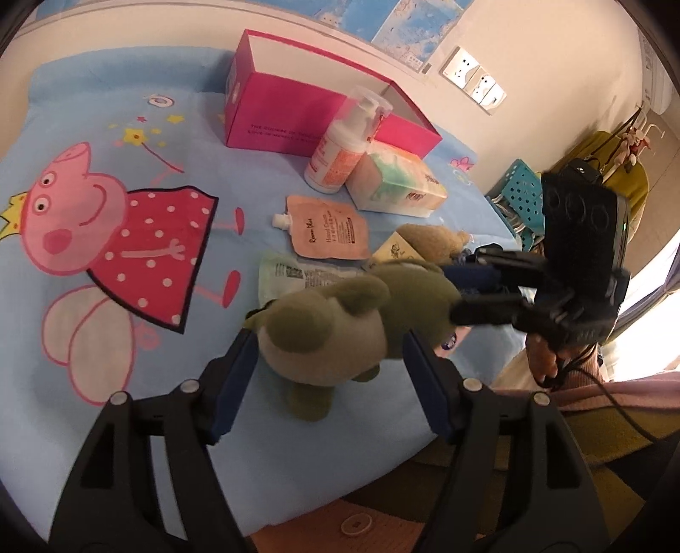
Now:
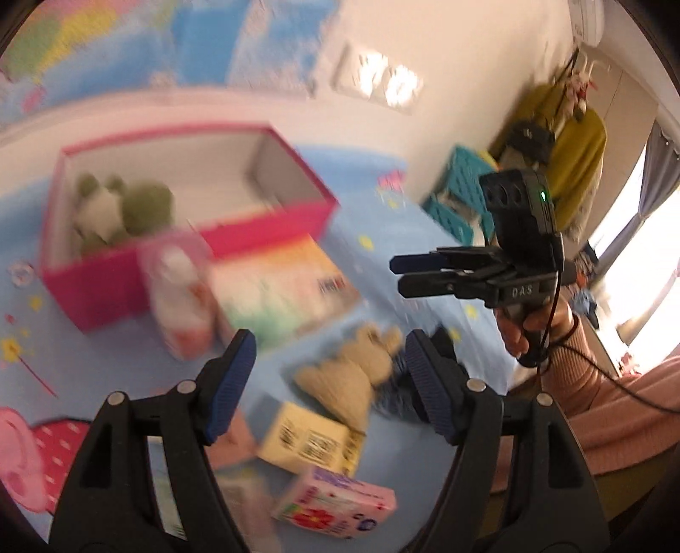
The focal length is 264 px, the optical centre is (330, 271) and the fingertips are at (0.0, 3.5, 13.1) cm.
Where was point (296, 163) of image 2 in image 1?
[410, 107]
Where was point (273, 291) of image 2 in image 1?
[400, 162]
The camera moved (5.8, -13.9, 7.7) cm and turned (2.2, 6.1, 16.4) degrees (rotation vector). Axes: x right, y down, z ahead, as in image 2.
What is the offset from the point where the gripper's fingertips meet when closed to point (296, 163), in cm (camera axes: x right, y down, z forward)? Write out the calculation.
In image 1: (410, 107)
Lens distortion: too large to triangulate
Estimated depth ≈ 29.4 cm
Right of the camera ≈ -4.1 cm
Down from the camera ≈ -12.9 cm
Offset = (right, down, depth) - fingertips = (-4.1, -12.9, 29.4) - (0.0, 3.5, 13.1) = (-4.1, -16.4, 16.3) cm
Would closing now pinch that exact spot? no
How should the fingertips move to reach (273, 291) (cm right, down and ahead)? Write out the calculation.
In image 1: (400, 162)
Lens distortion: too large to triangulate
Estimated depth ≈ 19.9 cm
Right of the camera = (x - centre x) × depth / focal length = (273 - 330) × 19.9 / 264 = -4.3 cm
Down from the camera = (y - centre y) × depth / focal length = (291 - 271) × 19.9 / 264 = 1.5 cm
Offset = (right, down, depth) - fingertips = (-4.3, 1.5, 19.9) - (0.0, 3.5, 13.1) = (-4.3, -2.0, 6.8) cm
Would closing now pinch that exact spot? no
